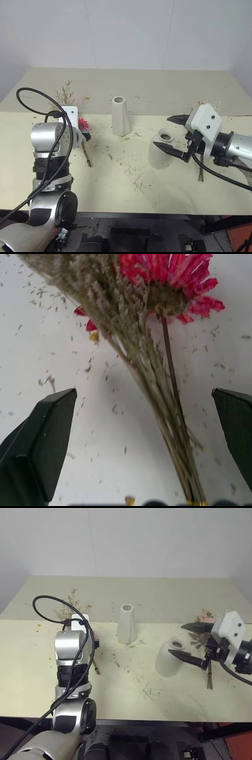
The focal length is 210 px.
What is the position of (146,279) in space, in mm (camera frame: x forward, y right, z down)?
(110, 11, -54)

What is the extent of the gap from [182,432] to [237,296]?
4.05 inches

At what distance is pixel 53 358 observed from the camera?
15.1 cm

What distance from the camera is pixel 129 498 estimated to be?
0.403 ft

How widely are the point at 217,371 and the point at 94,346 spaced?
85mm

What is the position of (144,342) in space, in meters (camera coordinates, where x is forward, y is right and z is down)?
(0.110, 0.010, -0.020)

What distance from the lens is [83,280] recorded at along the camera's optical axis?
101mm

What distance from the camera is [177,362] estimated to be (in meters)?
0.138

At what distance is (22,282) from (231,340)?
170 millimetres

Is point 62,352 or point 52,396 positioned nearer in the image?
point 52,396

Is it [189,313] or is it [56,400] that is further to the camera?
[189,313]

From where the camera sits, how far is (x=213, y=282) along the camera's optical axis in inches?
4.46

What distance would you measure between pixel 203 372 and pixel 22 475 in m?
0.115

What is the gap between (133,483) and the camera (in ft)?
0.407

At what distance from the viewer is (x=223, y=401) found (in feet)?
0.317

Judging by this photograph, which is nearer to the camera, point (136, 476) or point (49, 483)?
point (49, 483)

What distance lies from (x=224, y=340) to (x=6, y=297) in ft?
0.572

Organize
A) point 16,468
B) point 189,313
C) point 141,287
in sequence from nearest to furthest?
point 16,468 → point 141,287 → point 189,313

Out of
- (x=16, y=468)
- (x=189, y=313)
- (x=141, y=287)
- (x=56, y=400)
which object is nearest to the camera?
(x=16, y=468)

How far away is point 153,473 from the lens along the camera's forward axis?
123 millimetres

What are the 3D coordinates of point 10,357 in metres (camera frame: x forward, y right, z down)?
(0.156, -0.089, -0.017)

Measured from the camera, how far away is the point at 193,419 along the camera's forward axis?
12.8cm

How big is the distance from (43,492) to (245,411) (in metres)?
0.078
